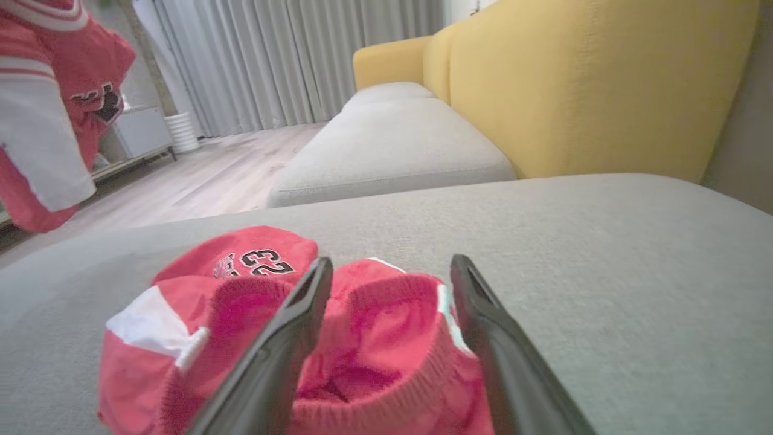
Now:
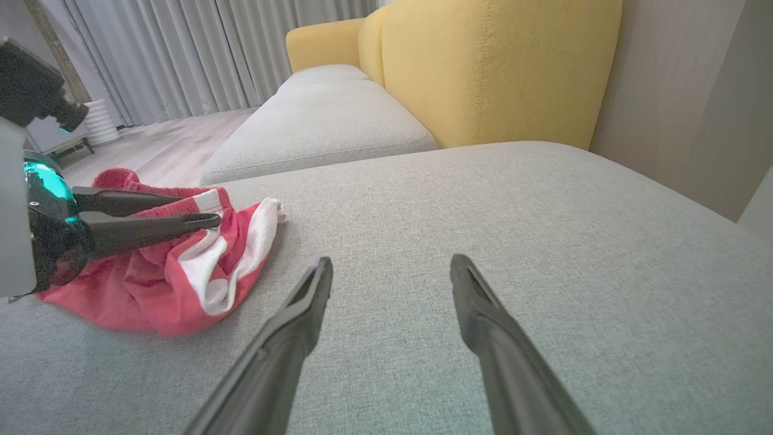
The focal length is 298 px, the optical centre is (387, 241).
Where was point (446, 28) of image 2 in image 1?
[534, 44]
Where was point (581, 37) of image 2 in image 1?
[703, 54]
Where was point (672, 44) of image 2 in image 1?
out of view
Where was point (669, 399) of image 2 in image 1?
out of view
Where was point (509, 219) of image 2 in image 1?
[645, 290]
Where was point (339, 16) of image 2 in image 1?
[405, 34]
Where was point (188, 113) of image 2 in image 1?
[260, 127]
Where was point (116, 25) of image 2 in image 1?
[203, 46]
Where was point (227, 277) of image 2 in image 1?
hidden
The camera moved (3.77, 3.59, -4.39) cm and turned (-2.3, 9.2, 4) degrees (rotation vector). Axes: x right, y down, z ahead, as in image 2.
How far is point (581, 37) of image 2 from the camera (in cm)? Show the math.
Match in image 1: (703, 54)
Lens distortion: too large to triangulate
Estimated depth ≈ 53.5 cm
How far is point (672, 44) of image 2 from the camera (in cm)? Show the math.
Match in image 1: out of view, so can't triangulate
Estimated depth ≈ 48.2 cm
